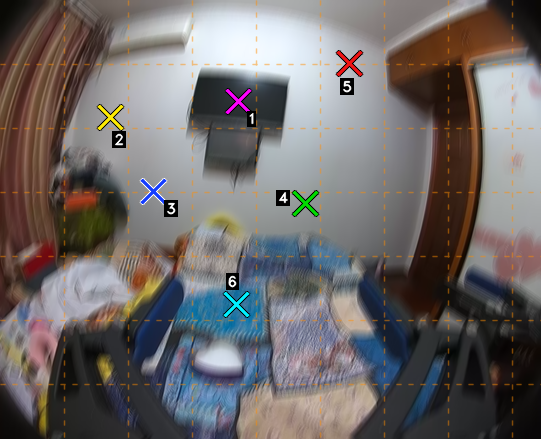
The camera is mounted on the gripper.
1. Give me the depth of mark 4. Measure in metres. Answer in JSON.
{"answer_m": 1.74}
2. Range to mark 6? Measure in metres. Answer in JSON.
{"answer_m": 0.51}
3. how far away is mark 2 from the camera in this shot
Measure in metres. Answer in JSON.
{"answer_m": 1.30}
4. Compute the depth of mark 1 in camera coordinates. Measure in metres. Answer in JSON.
{"answer_m": 1.41}
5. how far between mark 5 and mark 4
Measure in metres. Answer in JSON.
{"answer_m": 1.48}
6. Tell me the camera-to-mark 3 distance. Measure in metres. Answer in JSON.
{"answer_m": 1.53}
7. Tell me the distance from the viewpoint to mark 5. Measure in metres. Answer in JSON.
{"answer_m": 1.50}
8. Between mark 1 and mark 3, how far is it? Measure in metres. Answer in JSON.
{"answer_m": 1.00}
